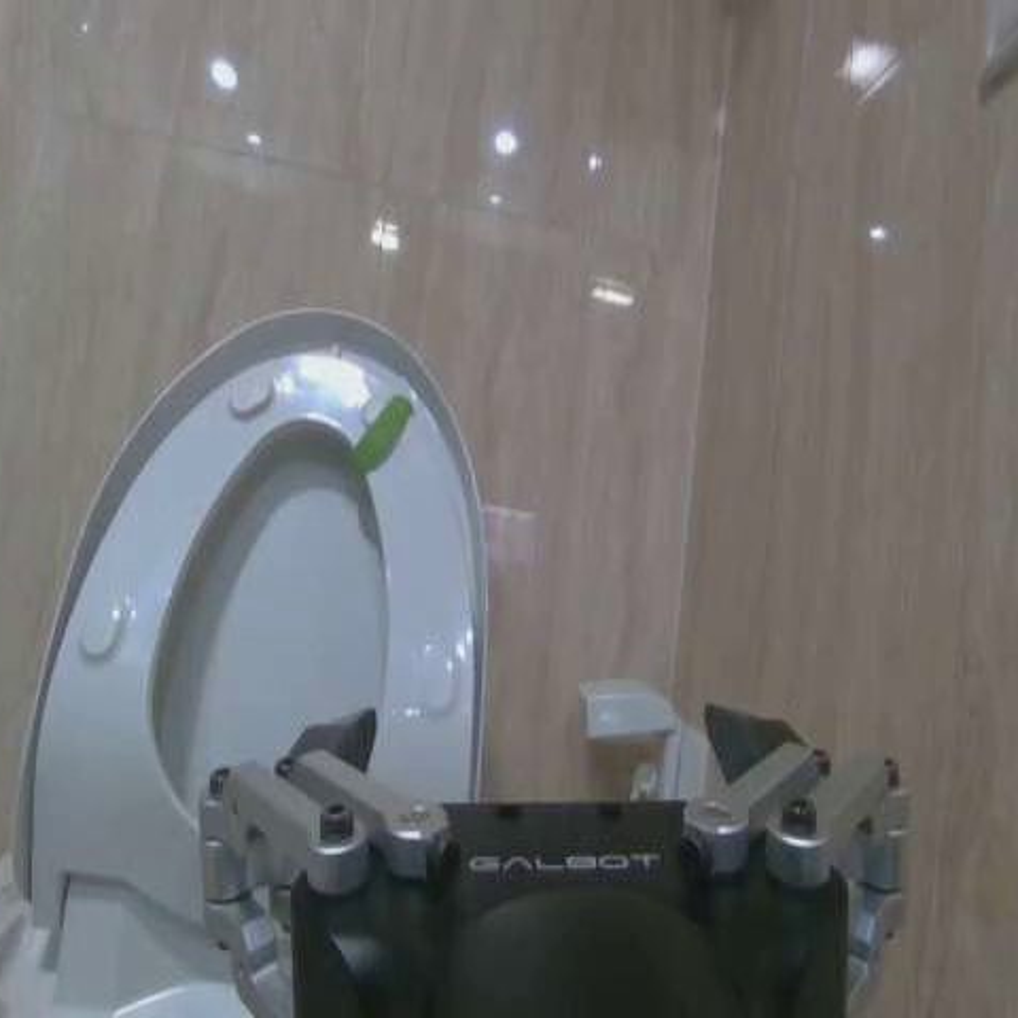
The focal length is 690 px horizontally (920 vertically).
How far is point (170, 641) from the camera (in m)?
0.62
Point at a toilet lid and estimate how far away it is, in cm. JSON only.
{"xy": [283, 529], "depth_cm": 69.5}
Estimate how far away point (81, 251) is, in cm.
94.2
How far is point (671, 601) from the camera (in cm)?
92.6
